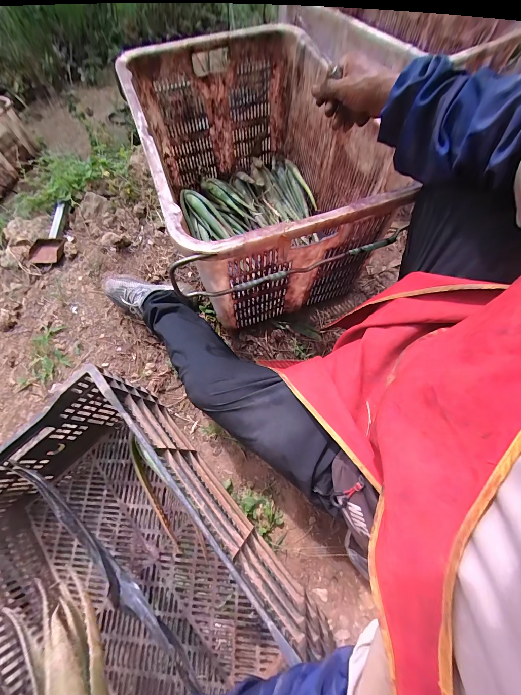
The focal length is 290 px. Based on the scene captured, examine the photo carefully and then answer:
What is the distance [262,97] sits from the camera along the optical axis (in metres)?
0.716

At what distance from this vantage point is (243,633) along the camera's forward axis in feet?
1.610

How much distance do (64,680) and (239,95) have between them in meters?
1.096

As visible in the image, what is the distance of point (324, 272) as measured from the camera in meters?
0.632

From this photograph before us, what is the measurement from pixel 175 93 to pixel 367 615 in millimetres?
1171

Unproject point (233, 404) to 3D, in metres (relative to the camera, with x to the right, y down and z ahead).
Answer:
(-0.043, 0.091, 0.461)

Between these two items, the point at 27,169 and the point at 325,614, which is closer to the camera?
the point at 325,614

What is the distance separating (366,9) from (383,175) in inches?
15.55

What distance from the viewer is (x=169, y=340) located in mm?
617

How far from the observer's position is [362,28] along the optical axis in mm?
568

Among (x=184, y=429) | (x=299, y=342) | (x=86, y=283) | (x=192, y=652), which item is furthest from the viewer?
(x=86, y=283)

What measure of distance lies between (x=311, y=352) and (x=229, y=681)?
0.607 meters

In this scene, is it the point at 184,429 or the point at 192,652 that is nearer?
the point at 192,652

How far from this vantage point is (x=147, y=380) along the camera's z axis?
713mm

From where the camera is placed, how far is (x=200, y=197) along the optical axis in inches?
30.57

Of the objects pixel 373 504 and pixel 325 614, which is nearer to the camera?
pixel 373 504

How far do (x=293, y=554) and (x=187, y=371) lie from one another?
0.397m

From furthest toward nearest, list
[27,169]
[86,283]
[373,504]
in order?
[27,169] → [86,283] → [373,504]

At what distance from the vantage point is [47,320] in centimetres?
75.0

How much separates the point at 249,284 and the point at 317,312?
0.931 feet

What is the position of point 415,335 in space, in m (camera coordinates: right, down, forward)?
(0.226, -0.018, 0.423)

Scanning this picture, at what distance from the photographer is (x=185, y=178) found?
835 mm

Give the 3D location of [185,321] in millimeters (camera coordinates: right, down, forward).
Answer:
(-170, -59, 656)
